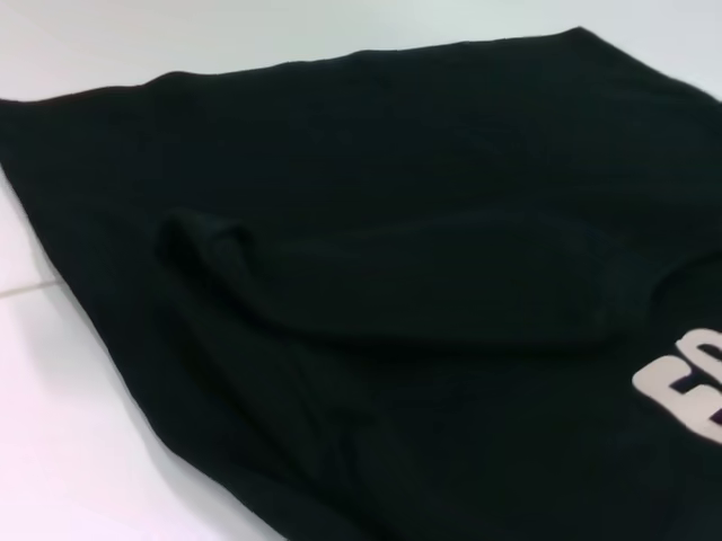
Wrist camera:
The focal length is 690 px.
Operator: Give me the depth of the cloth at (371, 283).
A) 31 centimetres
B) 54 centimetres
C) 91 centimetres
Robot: A) 31 centimetres
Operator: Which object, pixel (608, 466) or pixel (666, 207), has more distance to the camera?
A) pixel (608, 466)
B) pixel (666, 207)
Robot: B) pixel (666, 207)
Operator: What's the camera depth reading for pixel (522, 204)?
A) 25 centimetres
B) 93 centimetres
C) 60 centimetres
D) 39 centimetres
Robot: D) 39 centimetres
